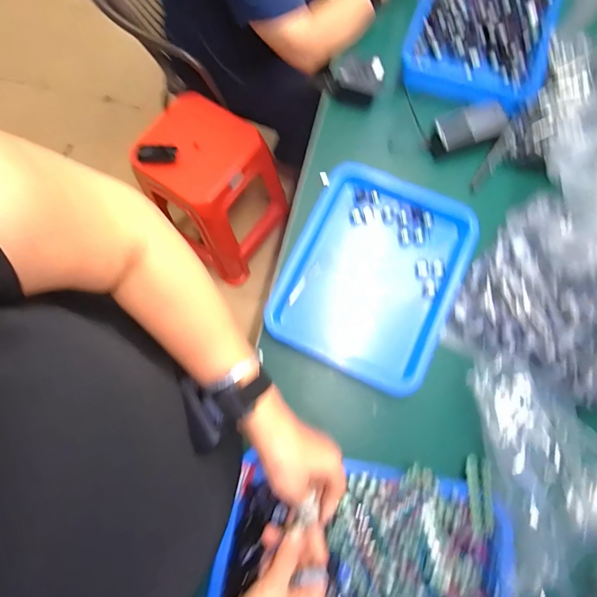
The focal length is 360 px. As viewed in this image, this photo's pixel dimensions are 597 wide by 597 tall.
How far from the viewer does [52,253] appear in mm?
218

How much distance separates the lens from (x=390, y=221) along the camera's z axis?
634mm

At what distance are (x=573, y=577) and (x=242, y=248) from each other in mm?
1101

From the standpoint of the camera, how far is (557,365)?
1.631 ft

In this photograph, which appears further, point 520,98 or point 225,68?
point 225,68

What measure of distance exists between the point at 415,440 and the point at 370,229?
0.352 metres

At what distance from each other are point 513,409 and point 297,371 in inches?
12.56

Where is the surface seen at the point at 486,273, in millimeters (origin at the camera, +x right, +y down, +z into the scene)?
(289, -38, 561)

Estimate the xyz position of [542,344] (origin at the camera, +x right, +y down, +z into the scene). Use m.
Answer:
(0.337, 0.064, 0.504)

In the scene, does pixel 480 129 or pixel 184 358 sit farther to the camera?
pixel 480 129

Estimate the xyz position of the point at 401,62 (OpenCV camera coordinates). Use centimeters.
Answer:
(19.8, -45.4, 70.3)

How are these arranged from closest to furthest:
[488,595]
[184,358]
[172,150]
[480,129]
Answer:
1. [184,358]
2. [488,595]
3. [480,129]
4. [172,150]

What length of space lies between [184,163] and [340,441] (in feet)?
2.663

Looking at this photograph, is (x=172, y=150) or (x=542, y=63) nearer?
(x=542, y=63)

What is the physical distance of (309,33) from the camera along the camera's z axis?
73.2cm

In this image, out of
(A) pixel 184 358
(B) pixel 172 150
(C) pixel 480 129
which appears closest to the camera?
(A) pixel 184 358

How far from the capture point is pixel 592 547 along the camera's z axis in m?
0.462

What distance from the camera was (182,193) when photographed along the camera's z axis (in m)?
0.996

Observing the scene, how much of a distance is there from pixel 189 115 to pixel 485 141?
0.766 m

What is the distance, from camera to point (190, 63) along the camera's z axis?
3.444ft

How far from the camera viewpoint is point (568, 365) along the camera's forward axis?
0.495 meters

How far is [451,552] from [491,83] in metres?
0.773

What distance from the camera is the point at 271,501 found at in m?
0.540
